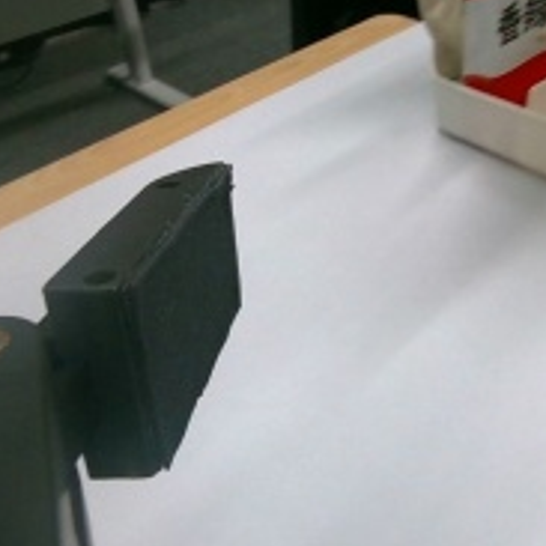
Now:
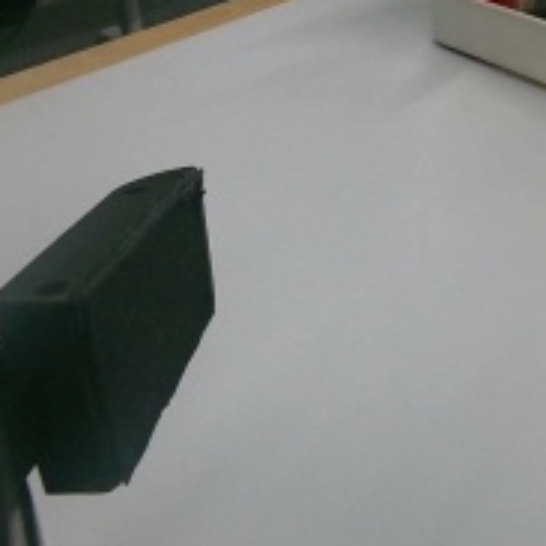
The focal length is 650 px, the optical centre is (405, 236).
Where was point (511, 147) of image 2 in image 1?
[524, 257]
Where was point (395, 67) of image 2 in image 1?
[402, 161]
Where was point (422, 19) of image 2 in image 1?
[427, 104]
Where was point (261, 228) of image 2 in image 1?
[268, 371]
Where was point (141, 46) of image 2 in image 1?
[144, 141]
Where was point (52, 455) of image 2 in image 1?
on the gripper
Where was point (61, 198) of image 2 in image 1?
hidden
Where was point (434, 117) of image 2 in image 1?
[443, 223]
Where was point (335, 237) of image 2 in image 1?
[345, 379]
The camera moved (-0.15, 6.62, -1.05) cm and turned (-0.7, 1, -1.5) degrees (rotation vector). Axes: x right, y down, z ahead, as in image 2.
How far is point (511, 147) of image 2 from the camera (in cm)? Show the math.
Match in image 1: (524, 257)
Lens distortion: small
With the camera's turn undone = (524, 257) rotated by (0.7, -1, 1.5) degrees = (512, 252)
Parallax in y = 252 − 147 = 105 px
Pixels from centre = 252 − 236 = 16 px
Depth = (focal length × move down − pixels from centre × move ahead) / parallax = (650 × 6.62 − 16 × (-1.05)) / 105 = (4303 − (-16.8)) / 105 = 4319.8 / 105 = 41.1 cm
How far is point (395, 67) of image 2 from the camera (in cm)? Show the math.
Match in image 1: (402, 161)
Lens distortion: small
With the camera's turn undone = (402, 161) rotated by (0.7, -1, 1.5) degrees = (393, 153)
Parallax in y = 153 − 67 = 86 px
Pixels from centre = 153 − 236 = -83 px
Depth = (focal length × move down − pixels from centre × move ahead) / parallax = (650 × 6.62 − (-83) × (-1.05)) / 86 = (4303 − 87.15) / 86 = 4215.85 / 86 = 49.0 cm
